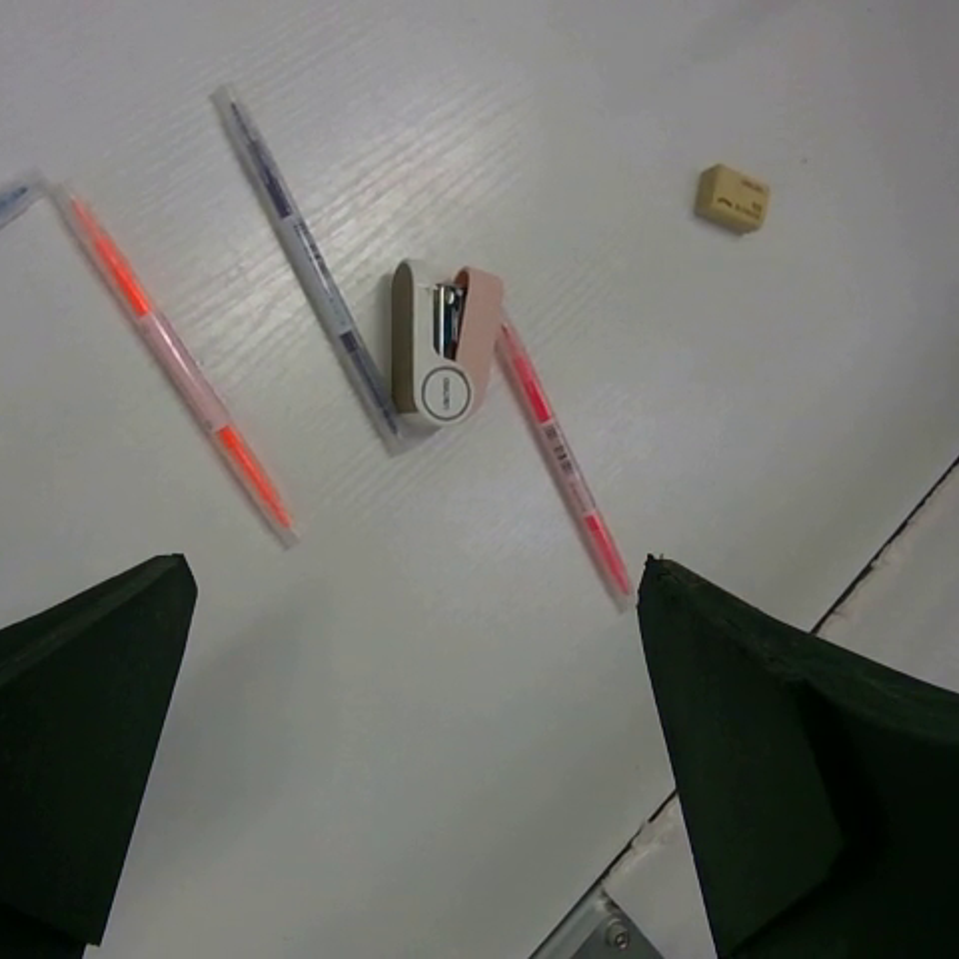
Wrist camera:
Locate an orange pen and estimate the distance from the camera (centimeters).
Answer:
column 178, row 368, 28.6 centimeters
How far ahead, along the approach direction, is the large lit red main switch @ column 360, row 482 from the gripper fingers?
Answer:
can't see any large lit red main switch
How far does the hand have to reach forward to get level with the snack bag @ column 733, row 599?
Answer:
snack bag not visible
How far am I from the purple-grey pen @ column 306, row 270, measured at the fingertips?
Answer:
19.1 centimeters
Is the stapler @ column 446, row 346 at a distance of less than 8 centimeters from the tips of the gripper fingers?
Answer:
no
Does reaching the tan eraser @ column 734, row 194 mean moving the hand left or right?
Answer:
right
